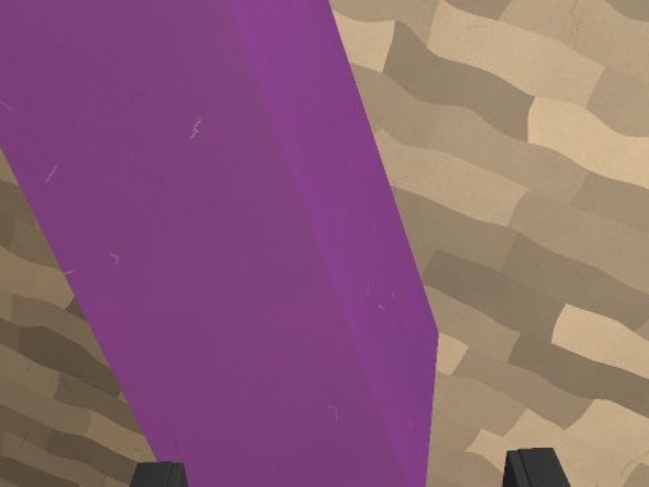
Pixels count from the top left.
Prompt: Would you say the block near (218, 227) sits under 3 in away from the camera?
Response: nope

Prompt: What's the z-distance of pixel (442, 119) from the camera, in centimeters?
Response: ~19.1 cm

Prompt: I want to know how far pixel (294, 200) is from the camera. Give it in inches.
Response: ~4.6 in

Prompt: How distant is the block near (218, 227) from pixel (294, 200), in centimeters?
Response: ~1.6 cm

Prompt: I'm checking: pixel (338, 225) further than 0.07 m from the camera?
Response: yep

